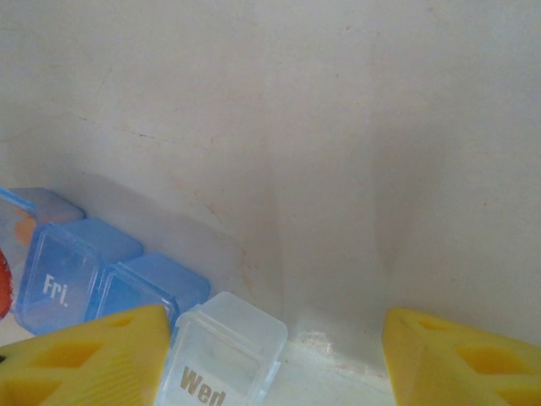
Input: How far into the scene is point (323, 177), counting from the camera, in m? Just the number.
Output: 0.10
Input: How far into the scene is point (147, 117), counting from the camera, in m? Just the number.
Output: 0.12
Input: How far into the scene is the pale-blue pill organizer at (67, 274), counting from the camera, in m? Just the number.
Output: 0.11
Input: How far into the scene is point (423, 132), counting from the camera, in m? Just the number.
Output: 0.09
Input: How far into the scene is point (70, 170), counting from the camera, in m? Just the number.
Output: 0.13
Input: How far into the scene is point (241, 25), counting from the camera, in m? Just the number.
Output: 0.10
